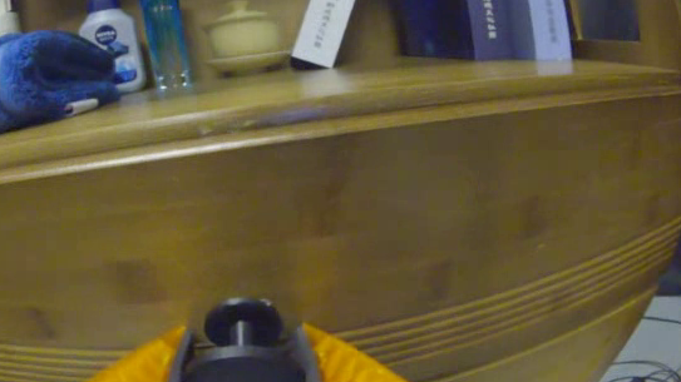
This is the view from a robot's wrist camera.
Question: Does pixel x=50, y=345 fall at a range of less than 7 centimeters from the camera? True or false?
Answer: False.

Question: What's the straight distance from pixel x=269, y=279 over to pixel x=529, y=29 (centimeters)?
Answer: 25.6 centimeters.

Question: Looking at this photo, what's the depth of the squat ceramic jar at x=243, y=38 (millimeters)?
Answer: 347 millimeters.

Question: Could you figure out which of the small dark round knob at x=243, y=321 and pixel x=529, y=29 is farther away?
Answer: Pixel x=529, y=29.

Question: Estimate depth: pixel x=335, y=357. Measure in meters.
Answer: 0.123 meters.

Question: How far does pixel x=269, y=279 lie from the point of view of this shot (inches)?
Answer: 5.3 inches.

